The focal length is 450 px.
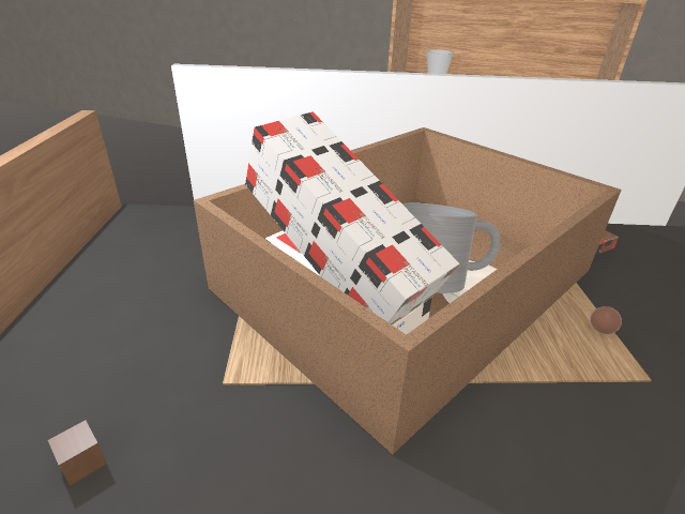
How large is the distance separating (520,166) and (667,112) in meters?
0.586

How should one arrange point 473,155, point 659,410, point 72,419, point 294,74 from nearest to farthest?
1. point 72,419
2. point 659,410
3. point 473,155
4. point 294,74

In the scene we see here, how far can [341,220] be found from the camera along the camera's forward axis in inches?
14.71

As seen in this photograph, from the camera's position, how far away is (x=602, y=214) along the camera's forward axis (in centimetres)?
52.7

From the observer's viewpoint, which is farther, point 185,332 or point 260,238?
point 185,332

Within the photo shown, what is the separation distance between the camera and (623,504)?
348 mm

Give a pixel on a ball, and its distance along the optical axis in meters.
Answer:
(606, 320), 0.489 meters

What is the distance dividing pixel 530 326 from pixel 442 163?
0.301 metres

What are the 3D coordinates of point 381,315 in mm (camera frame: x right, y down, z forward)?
(33, 49, 376)

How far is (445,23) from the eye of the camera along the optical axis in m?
1.594

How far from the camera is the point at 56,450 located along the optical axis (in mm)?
343

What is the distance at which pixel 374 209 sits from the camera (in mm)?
392

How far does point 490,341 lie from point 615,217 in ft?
2.810

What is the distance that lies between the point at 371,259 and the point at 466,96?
0.717m

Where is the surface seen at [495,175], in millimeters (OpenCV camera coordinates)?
(218, -117, 645)

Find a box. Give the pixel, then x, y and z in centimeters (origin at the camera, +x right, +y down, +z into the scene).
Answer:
(345, 217), at (0.2, -3.3, 37.6)

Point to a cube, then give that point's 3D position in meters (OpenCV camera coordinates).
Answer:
[77, 452], at (-0.201, 0.148, 0.342)

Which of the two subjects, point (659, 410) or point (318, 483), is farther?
point (659, 410)

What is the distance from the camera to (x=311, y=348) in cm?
41.1

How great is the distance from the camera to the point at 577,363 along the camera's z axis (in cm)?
46.7
